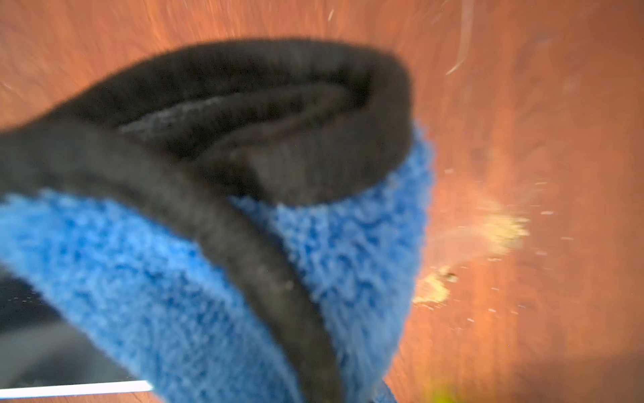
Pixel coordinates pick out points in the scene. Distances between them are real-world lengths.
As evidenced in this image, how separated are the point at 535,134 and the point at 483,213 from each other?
5.5cm

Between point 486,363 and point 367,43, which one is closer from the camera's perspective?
point 367,43

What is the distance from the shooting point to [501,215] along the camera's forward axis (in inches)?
6.07

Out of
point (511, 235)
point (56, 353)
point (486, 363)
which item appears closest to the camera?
point (511, 235)

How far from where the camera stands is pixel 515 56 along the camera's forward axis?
13.5 centimetres

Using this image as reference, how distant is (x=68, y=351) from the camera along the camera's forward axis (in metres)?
0.203

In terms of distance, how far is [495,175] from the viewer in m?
0.150

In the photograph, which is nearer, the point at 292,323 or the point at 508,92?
the point at 292,323

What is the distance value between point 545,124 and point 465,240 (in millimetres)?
83

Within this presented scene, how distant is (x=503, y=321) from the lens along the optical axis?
0.563ft

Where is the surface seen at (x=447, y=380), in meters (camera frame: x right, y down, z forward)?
(0.112, 0.140, 0.185)

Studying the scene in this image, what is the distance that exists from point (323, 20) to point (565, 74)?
0.149 m

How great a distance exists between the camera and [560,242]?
0.157m

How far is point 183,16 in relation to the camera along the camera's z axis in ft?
0.468

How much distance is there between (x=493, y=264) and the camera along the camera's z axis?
0.163 m

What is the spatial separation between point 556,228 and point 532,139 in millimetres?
62

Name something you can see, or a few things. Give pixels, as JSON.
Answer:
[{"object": "blue fluffy cloth", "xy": [173, 278]}]

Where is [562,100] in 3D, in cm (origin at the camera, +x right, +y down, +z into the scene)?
(15.4, -5.6, 13.9)
